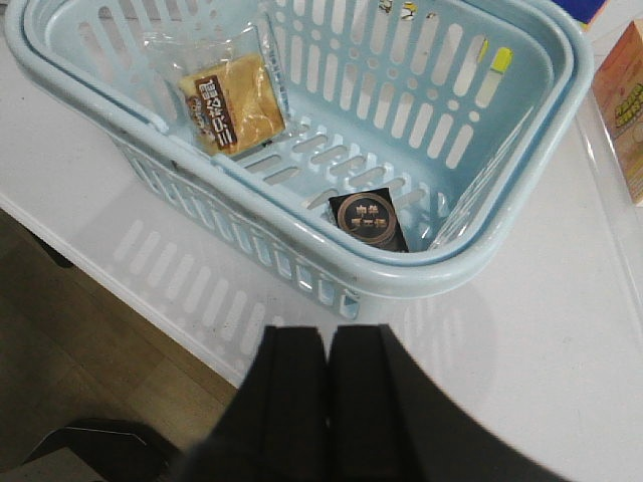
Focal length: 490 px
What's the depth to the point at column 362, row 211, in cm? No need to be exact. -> 41 centimetres or so.
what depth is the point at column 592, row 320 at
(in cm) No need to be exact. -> About 41 centimetres.
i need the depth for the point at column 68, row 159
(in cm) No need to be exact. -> Roughly 46 centimetres.
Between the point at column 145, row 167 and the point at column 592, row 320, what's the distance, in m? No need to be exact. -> It's about 0.38 metres.
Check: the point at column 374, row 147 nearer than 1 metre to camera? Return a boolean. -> true
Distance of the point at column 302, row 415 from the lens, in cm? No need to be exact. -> I'd say 8 centimetres.
